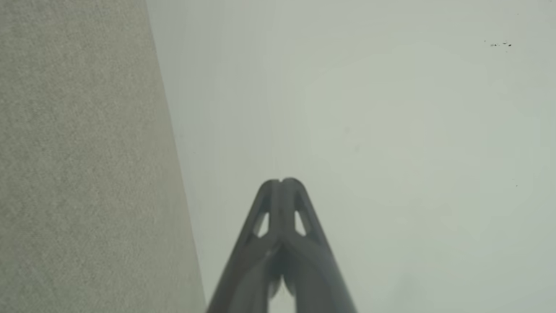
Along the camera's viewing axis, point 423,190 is 26.0 in out.
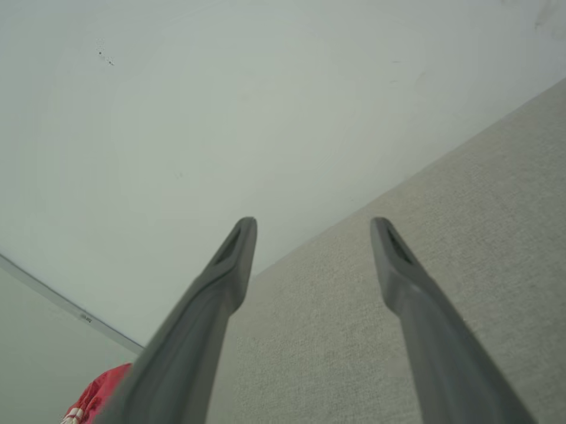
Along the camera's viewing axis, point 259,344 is 14.7 in out.
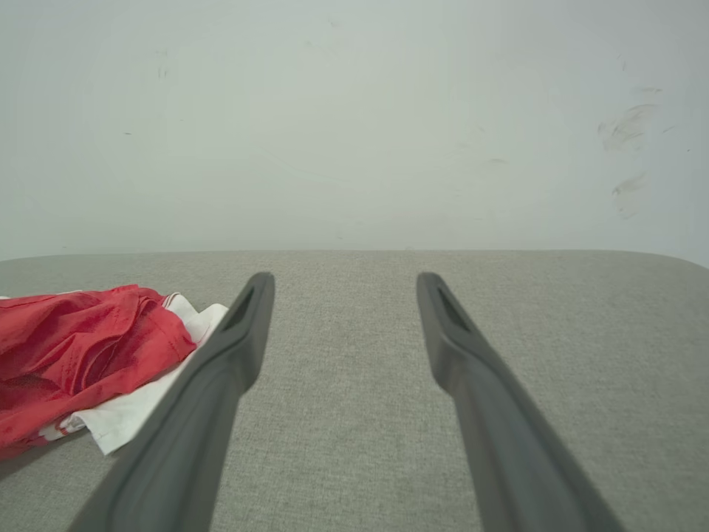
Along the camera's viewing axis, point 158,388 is 10.2 in out.
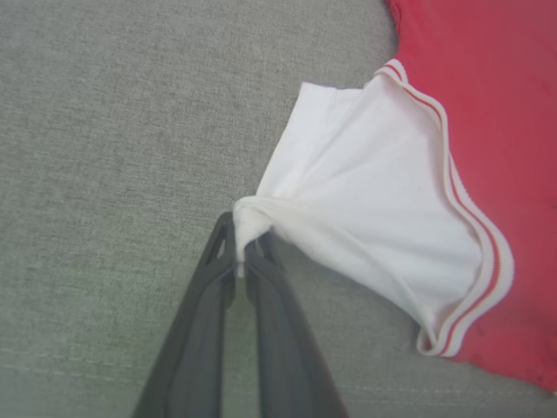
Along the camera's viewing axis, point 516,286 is 5.6 in out.
